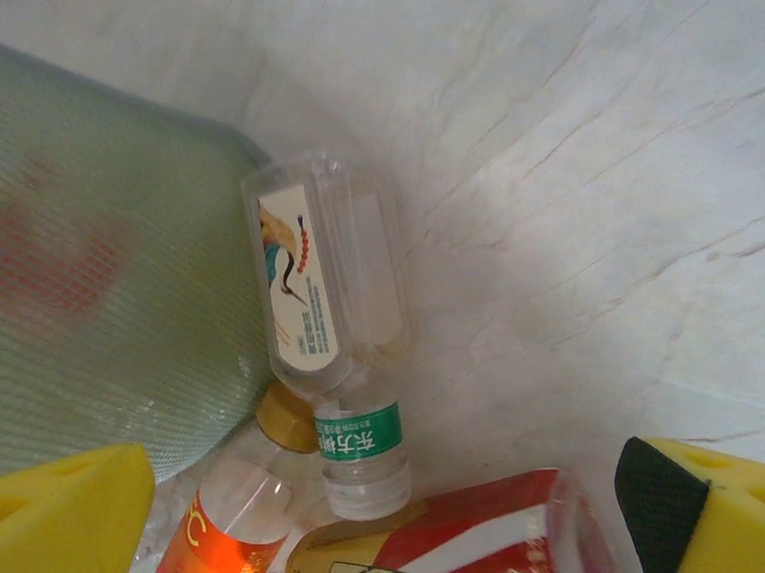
- the small green-labelled bottle seen at <356, 448> how wide
Reply in plain English.
- The real-world width of the small green-labelled bottle seen at <356, 448> is close to 7.1 cm.
- closest to cam between the small green-labelled bottle seen at <356, 448> and the yellow-capped bottle seen at <239, 501>? Reply in plain English.
- Of the small green-labelled bottle seen at <356, 448> and the yellow-capped bottle seen at <239, 501>, the lower depth value goes to the small green-labelled bottle.
- What would the small green-labelled bottle seen at <356, 448> measure tip to tip? Reply in plain English.
- The length of the small green-labelled bottle seen at <356, 448> is about 18.7 cm.
